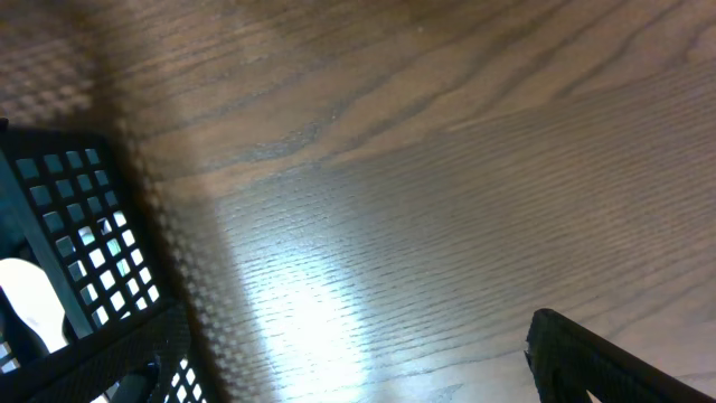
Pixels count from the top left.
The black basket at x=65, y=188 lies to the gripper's left.
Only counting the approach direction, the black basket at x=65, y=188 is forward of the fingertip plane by 8 cm.
